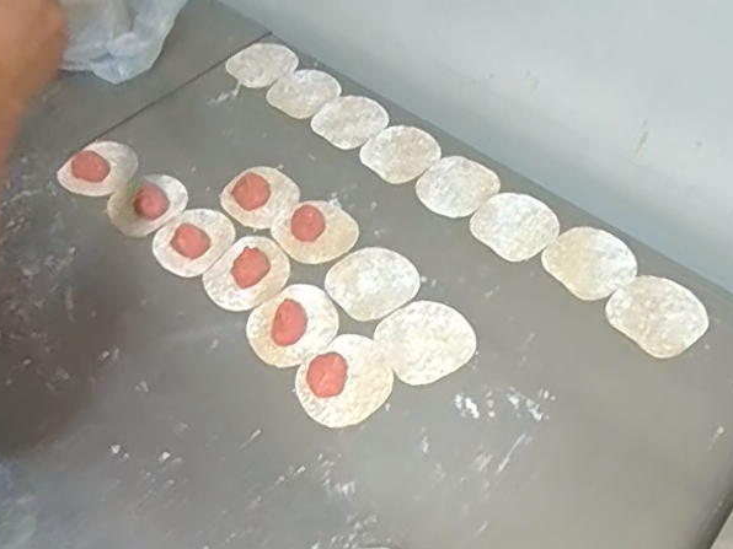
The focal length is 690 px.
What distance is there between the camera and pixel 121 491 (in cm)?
55.5

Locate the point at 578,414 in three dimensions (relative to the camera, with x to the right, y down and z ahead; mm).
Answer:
(181, 119, 584)

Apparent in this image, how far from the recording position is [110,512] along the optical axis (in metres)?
0.546

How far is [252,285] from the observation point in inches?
26.32

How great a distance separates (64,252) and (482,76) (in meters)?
0.483

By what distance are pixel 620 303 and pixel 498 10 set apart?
1.126 feet

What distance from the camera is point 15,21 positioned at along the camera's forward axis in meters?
0.496

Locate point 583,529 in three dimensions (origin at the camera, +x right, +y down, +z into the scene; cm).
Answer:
(16.6, 19.6, 52.5)

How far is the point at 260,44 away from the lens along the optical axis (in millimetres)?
890

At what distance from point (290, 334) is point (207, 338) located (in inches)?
3.15

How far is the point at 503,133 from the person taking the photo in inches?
30.96

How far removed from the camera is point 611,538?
0.520 meters

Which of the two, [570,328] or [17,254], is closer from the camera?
[570,328]

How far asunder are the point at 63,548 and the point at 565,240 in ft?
1.723

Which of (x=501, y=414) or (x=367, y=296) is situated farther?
(x=367, y=296)

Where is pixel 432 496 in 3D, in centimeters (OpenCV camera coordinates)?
(5.2, 17.6, 54.3)

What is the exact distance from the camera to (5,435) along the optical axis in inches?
23.18

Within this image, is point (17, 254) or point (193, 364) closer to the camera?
point (193, 364)

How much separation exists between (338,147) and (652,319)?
1.241 feet

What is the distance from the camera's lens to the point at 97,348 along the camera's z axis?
0.633 m

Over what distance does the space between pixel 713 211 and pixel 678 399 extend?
188 mm
